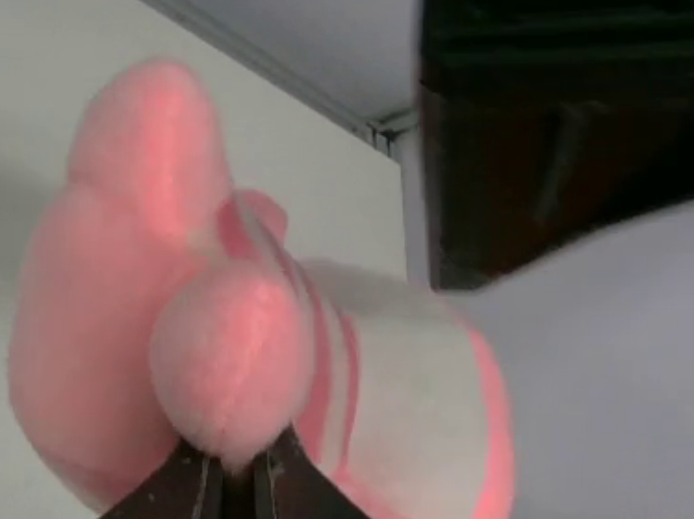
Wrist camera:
Depth ordering question: the spot at pixel (x=542, y=419) in front of the spot at pixel (x=544, y=15) relative to the camera? No
Depth ordering question: the spot at pixel (x=355, y=28) in front of the spot at pixel (x=639, y=175) relative to the camera? No
Depth ordering question: the spot at pixel (x=563, y=143) in front of the spot at pixel (x=462, y=240) relative to the camera? Yes
Give me the depth of the spot at pixel (x=273, y=254). Give it in inches. 5.8 inches
